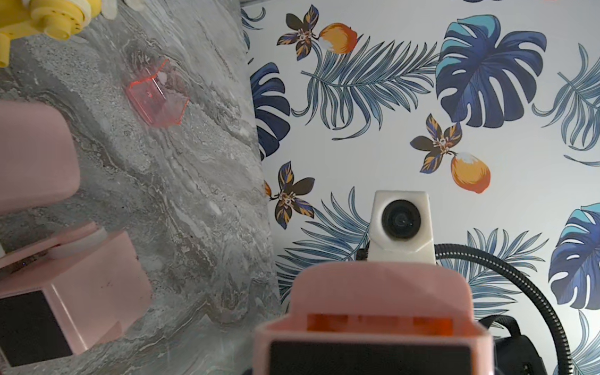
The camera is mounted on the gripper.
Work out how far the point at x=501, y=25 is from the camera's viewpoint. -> 68.8 cm
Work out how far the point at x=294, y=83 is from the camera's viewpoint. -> 82.2 cm
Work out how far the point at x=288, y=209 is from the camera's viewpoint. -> 79.5 cm
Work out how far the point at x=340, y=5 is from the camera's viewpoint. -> 80.9 cm
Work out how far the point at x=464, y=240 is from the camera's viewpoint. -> 67.0 cm
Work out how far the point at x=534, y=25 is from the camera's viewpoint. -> 66.7 cm
